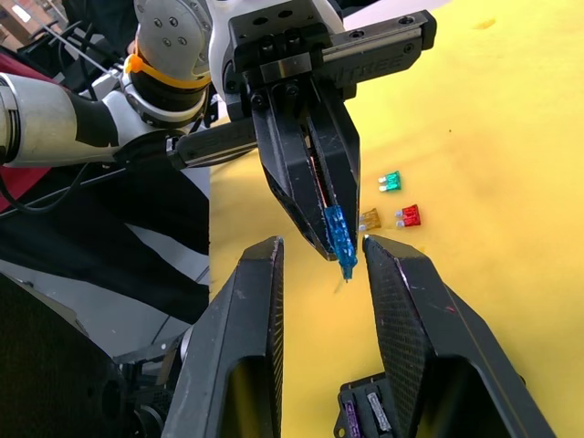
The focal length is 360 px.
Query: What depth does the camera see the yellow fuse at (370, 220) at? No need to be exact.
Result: 12 inches
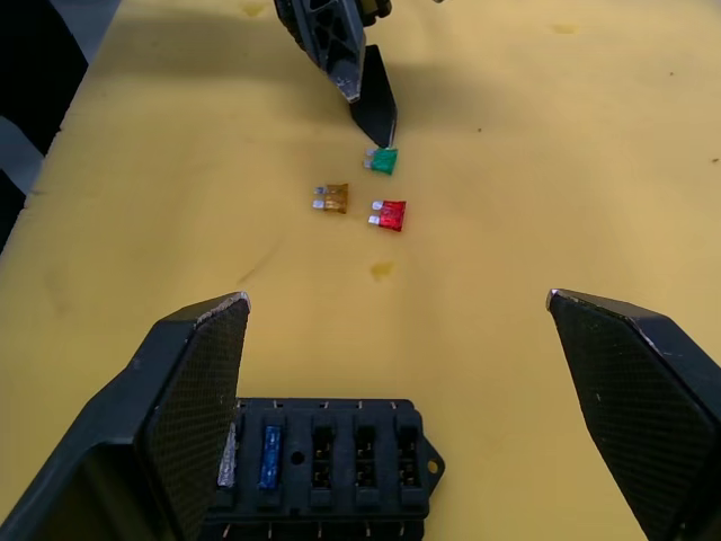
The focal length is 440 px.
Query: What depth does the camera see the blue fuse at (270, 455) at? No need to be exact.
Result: 6 inches
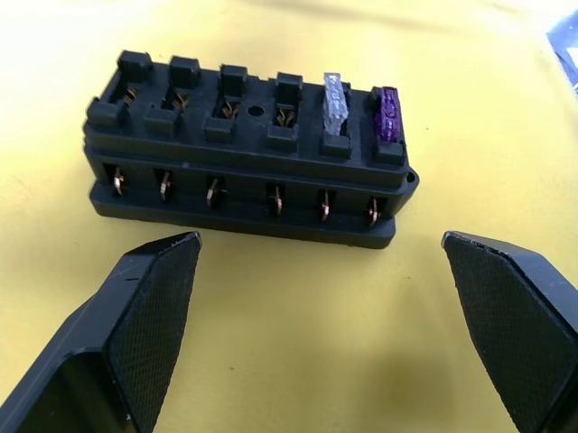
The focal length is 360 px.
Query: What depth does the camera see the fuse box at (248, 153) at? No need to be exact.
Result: 4 inches
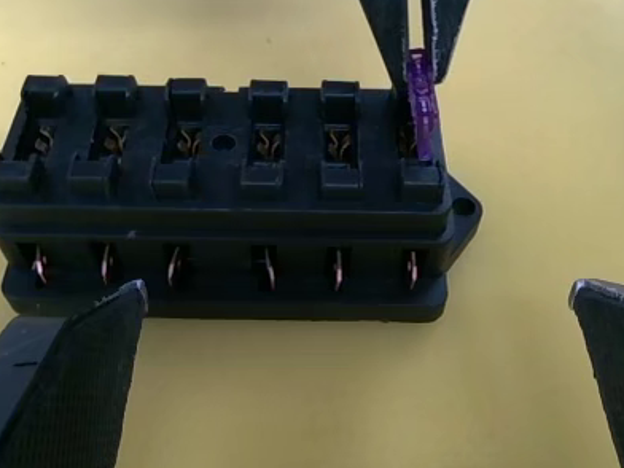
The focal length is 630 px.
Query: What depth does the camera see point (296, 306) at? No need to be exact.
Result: 5 inches
